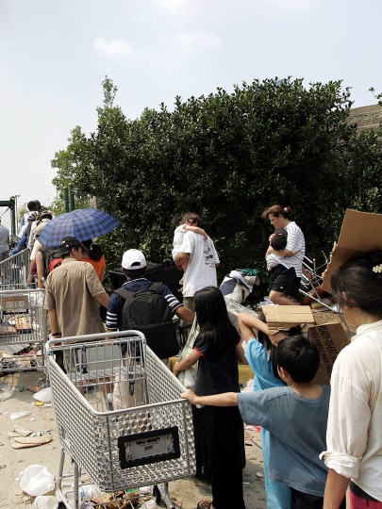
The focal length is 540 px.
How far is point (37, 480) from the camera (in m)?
4.168
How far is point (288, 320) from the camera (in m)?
3.627
